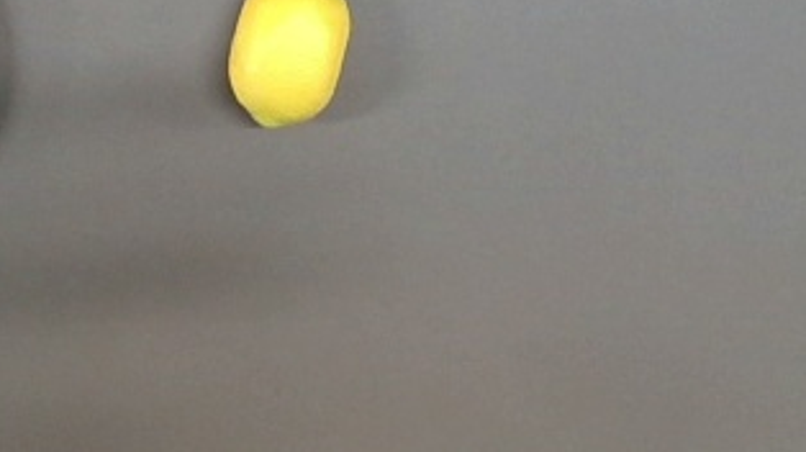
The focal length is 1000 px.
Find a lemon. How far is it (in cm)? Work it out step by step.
Pixel: (288, 42)
Opposite edges: (236, 27), (345, 55)
Size in the image = √((345 − 236)² + (55 − 27)²) = 113 px
Actual size ≈ 5.9 cm
Depth = focal length × actual size ÷ size in the image = 1000 × 5.9 ÷ 113 = 52.2 cm
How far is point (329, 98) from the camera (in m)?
0.534
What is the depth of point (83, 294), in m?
0.604
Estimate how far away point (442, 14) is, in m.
0.560
